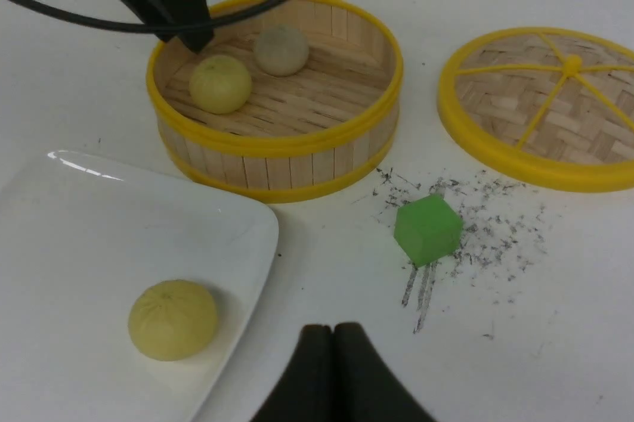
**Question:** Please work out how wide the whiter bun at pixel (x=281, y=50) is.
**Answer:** I'd estimate 5.2 cm.

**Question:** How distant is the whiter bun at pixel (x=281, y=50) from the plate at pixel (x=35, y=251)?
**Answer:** Just about 27.2 cm.

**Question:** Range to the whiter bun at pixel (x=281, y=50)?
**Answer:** Approximately 50.0 cm.

